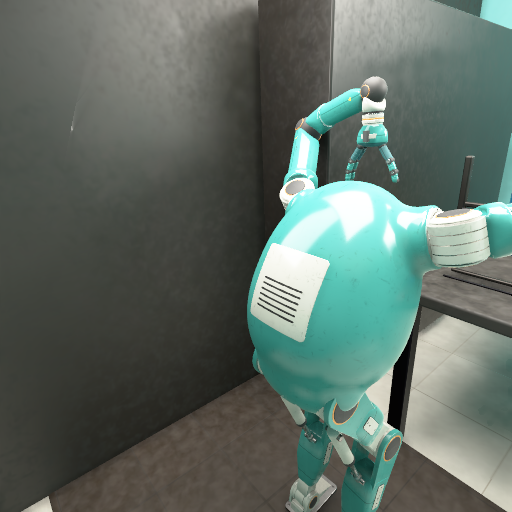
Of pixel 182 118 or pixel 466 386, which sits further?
pixel 466 386

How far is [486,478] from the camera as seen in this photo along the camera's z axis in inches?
53.71

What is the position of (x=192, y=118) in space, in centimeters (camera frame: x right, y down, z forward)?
(-24.5, -53.1, 135.6)

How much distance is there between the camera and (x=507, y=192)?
2.699m

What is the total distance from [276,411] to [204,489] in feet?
1.601

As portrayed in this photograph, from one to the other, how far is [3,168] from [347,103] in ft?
3.359

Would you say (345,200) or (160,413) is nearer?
(345,200)

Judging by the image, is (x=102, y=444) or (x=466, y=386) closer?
(x=102, y=444)

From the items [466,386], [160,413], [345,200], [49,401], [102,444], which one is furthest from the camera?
[466,386]

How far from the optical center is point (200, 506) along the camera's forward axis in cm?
129.9

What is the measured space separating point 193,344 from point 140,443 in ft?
1.601

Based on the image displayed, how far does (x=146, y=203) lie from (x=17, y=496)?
3.858 feet

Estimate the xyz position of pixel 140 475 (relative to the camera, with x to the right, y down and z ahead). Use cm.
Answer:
(-46.9, 89.1, 142.6)

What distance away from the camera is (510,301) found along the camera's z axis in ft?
3.821

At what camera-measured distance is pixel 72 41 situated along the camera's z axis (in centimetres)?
105.6

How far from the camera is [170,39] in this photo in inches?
48.53

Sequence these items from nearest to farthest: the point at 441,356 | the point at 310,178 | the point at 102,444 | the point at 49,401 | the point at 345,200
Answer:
the point at 345,200 < the point at 310,178 < the point at 49,401 < the point at 102,444 < the point at 441,356

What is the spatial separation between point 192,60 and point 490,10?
2483mm

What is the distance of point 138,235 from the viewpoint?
133.5 centimetres

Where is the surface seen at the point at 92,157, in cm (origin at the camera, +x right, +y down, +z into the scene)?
(-54.4, -32.8, 116.8)

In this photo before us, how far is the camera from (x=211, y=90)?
137.7cm

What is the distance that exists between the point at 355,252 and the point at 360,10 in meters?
0.981

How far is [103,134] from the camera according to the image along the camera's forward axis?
3.845 feet
